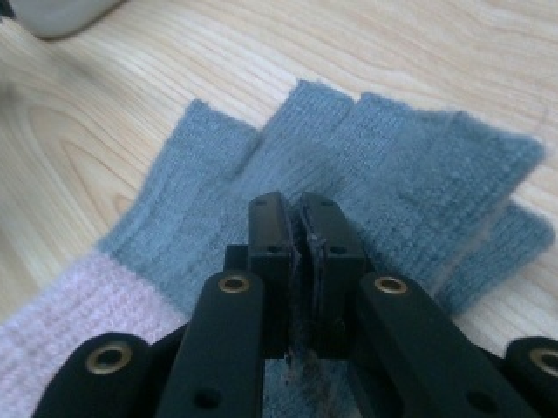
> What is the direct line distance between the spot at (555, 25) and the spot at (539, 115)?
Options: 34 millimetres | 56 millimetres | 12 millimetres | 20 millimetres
56 millimetres
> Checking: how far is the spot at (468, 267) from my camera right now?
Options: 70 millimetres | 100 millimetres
100 millimetres
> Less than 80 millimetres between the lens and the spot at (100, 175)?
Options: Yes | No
No
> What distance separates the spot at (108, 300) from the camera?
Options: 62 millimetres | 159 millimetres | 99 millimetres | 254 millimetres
99 millimetres
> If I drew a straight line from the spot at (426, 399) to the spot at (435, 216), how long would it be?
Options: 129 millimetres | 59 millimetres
59 millimetres
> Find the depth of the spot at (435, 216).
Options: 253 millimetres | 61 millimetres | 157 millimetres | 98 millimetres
98 millimetres
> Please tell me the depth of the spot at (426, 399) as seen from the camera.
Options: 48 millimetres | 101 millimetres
48 millimetres
